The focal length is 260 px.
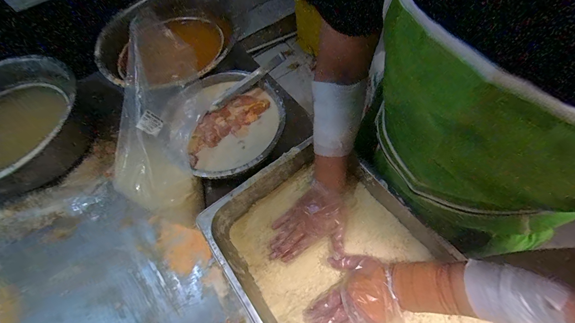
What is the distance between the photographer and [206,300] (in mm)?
515

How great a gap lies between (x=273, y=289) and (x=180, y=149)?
347mm

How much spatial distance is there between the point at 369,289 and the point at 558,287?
231mm

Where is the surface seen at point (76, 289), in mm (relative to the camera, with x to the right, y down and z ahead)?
(-455, 276, 552)

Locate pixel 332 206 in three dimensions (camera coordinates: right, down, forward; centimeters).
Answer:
(9.0, 8.9, 50.7)

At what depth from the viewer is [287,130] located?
0.550 metres

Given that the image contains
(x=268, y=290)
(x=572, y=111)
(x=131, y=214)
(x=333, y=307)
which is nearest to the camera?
(x=572, y=111)

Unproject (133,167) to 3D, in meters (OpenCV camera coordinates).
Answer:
(-0.346, 0.013, 0.574)

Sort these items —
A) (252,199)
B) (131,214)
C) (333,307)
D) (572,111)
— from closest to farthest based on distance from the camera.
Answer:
(572,111)
(333,307)
(252,199)
(131,214)

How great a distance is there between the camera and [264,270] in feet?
1.701

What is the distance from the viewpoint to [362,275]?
1.464 feet

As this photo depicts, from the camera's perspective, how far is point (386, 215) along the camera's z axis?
51.3 centimetres

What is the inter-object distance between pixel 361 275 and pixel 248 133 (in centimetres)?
36.7

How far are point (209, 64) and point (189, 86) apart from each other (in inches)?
3.10

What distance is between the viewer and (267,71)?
1.957 feet

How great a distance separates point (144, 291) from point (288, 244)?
0.319m

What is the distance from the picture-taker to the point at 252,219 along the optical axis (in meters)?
0.571

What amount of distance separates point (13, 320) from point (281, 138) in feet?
2.257

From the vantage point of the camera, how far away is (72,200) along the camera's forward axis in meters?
0.654

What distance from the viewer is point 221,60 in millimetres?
647

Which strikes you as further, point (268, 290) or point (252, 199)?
point (252, 199)

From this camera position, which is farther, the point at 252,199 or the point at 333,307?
the point at 252,199

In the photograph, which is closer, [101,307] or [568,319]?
[568,319]
